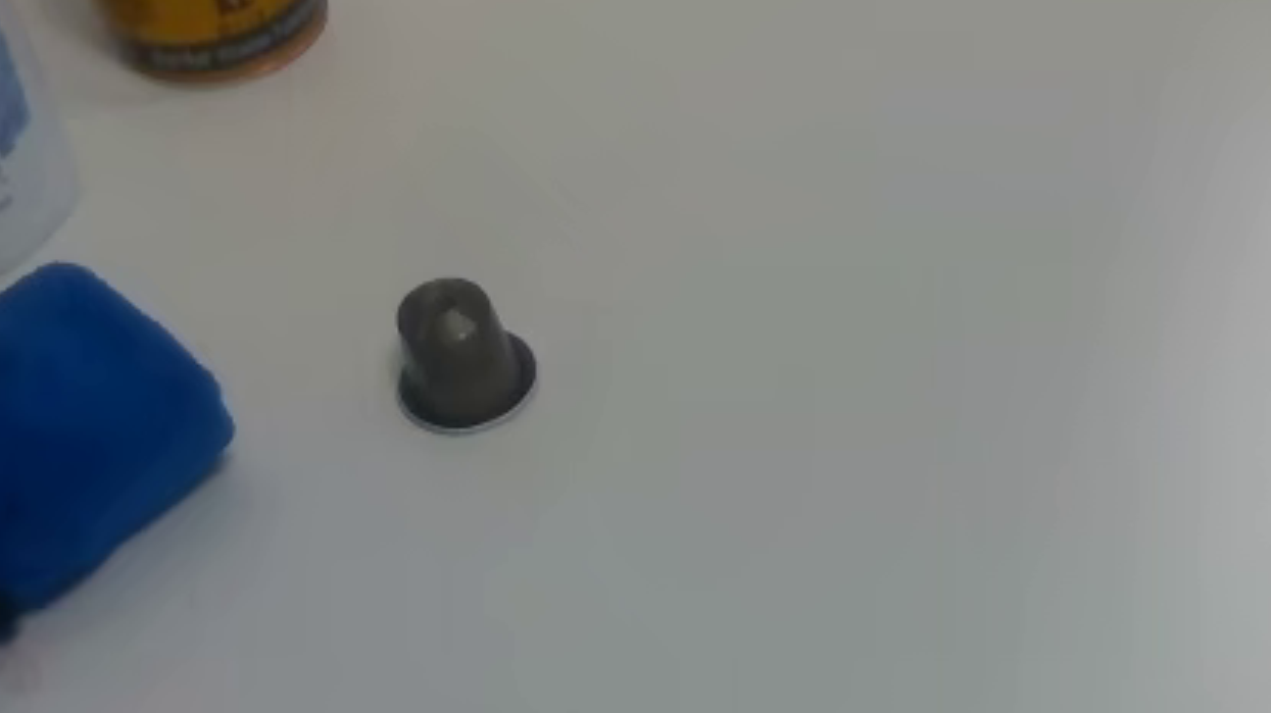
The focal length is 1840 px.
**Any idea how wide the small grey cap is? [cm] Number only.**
3.3

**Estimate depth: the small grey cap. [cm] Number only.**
46.0

